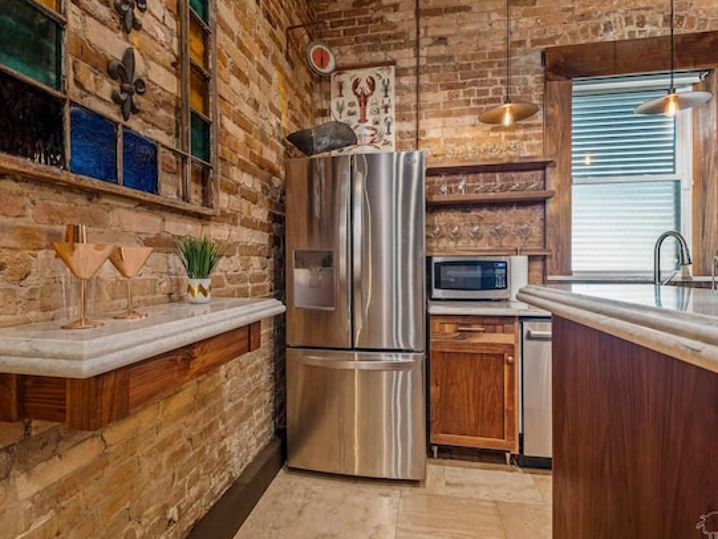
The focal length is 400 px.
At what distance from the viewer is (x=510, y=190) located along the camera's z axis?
315 centimetres

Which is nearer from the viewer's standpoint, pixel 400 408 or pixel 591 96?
pixel 400 408

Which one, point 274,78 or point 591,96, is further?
point 591,96

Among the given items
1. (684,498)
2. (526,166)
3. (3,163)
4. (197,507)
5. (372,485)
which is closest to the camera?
(684,498)

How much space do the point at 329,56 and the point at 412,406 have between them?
271cm

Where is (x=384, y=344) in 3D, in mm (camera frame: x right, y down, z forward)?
(143, 436, 2343)

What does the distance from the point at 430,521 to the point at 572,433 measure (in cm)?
117

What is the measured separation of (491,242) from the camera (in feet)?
10.4

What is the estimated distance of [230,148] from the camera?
1.92m

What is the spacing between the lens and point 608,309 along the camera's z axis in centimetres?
75

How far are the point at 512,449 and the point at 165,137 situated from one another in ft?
8.18

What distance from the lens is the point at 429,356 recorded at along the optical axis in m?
2.60

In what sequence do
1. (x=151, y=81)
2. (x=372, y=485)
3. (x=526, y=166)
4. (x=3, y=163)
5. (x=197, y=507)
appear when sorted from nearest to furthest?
(x=3, y=163), (x=151, y=81), (x=197, y=507), (x=372, y=485), (x=526, y=166)

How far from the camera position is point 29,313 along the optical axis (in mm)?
921

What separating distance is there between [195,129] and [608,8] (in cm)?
324

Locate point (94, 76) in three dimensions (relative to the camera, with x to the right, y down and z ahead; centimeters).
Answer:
(-74, -54, 111)

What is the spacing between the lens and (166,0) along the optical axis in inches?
56.7

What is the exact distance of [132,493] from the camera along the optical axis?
1.25 metres

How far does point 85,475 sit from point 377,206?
179 cm

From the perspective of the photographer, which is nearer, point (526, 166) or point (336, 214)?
point (336, 214)

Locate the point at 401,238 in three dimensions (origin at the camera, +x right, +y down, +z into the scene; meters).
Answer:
(0.24, -0.18, 2.33)

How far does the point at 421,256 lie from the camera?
7.66 ft

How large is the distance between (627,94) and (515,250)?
4.90 feet
